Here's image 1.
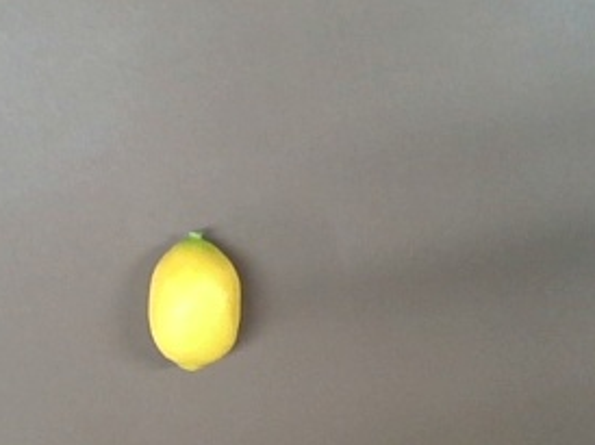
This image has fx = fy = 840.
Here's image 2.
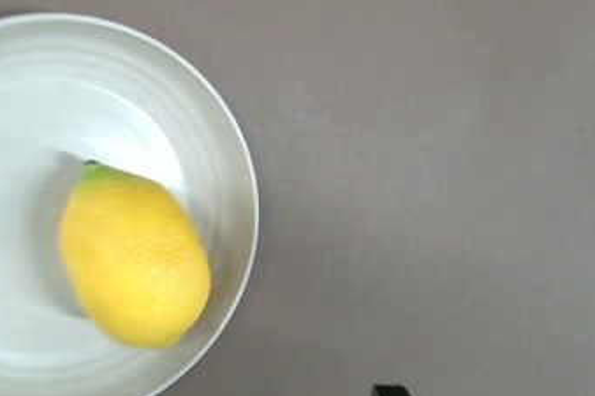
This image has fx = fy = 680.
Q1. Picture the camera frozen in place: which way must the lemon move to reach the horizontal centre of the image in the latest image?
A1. Right.

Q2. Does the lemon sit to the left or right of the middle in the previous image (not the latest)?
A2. Left.

